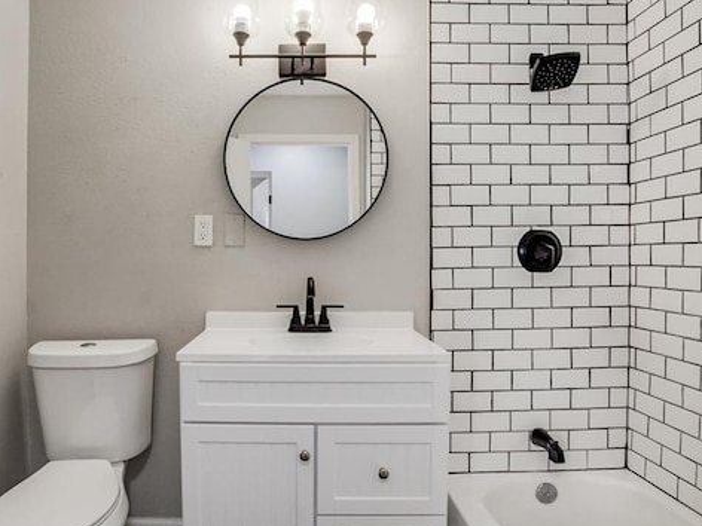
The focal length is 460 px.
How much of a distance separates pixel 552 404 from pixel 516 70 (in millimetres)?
1294

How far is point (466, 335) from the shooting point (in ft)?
5.87

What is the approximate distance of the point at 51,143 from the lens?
5.71 feet

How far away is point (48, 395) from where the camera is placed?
5.07 feet

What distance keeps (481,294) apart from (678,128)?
843 millimetres

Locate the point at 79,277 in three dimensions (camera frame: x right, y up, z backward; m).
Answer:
(-1.06, -0.05, -1.75)

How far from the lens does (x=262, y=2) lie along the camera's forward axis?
1.78 m

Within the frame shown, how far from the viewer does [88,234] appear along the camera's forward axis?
1.75 metres

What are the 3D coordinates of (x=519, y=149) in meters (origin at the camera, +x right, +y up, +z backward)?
(0.64, 0.43, -1.79)

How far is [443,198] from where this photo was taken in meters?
1.79

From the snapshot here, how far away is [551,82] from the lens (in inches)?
67.5

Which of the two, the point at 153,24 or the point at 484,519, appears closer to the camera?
the point at 484,519

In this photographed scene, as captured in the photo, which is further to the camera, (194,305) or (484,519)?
(194,305)

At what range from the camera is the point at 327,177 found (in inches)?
69.4

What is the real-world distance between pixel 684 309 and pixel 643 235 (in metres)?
0.32

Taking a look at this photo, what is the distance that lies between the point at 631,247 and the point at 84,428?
83.2 inches

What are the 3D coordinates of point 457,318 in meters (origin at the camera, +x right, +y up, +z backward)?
(0.41, -0.21, -1.79)

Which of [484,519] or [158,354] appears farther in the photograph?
[158,354]

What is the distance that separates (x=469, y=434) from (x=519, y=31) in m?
1.56

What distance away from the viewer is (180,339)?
1768mm

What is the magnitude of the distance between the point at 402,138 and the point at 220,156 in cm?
71
